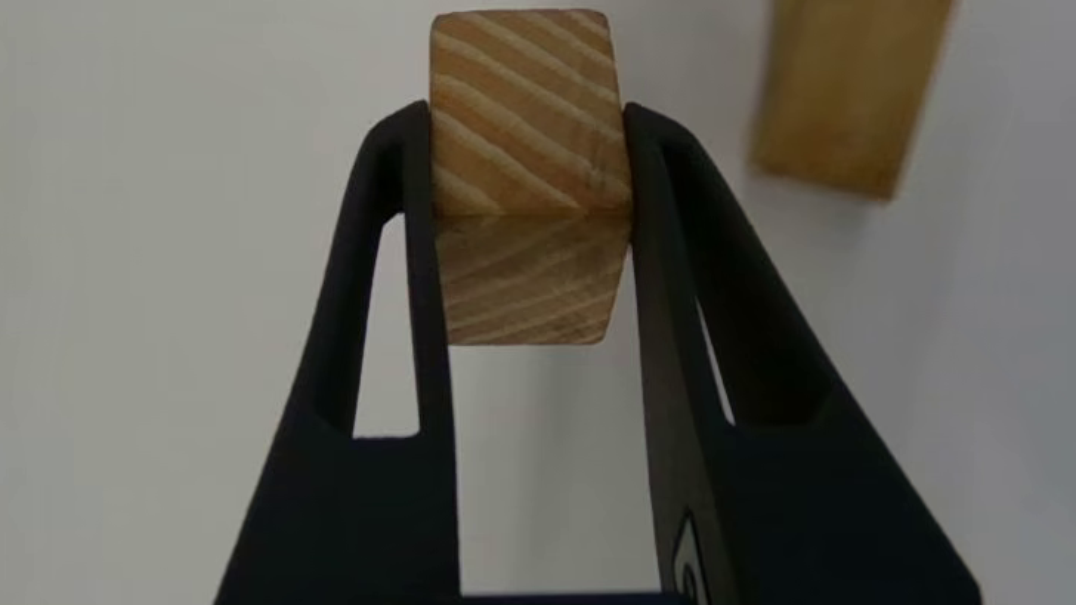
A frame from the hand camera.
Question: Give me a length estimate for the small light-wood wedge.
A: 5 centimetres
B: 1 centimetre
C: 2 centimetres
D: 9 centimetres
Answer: A: 5 centimetres

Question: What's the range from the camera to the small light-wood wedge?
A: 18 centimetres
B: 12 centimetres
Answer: B: 12 centimetres

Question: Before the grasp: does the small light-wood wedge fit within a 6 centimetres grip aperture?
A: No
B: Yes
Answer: B: Yes

